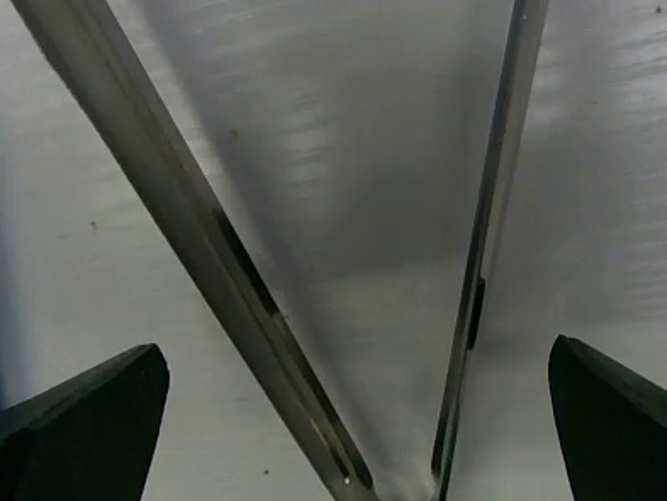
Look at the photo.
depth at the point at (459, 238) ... 14.9 centimeters
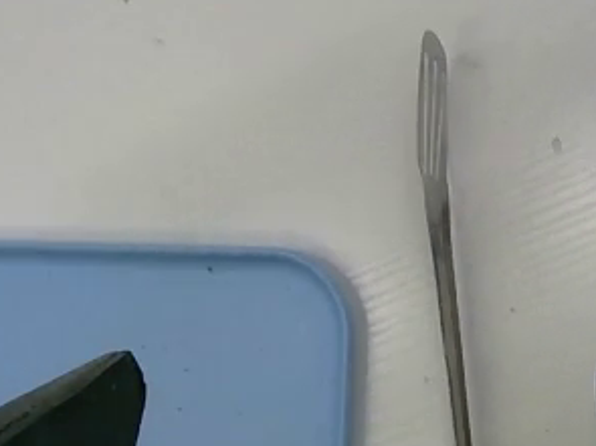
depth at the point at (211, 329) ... 33.3 centimeters
